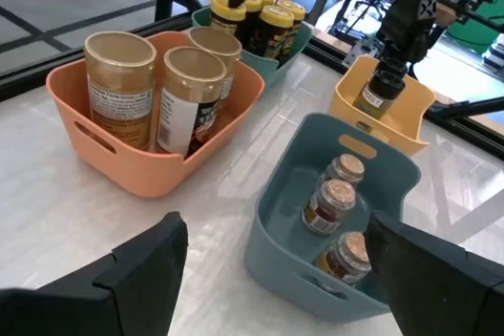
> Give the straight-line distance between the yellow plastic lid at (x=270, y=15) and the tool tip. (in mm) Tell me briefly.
I estimate 408 mm.
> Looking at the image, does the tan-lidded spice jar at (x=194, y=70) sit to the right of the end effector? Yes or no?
No.
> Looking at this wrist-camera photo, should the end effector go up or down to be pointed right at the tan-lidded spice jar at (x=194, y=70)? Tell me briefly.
Move the hand up.
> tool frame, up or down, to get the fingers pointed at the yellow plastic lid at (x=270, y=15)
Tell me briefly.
It's up in the gripper's frame.
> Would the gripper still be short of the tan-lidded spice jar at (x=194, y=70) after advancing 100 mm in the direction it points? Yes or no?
Yes.
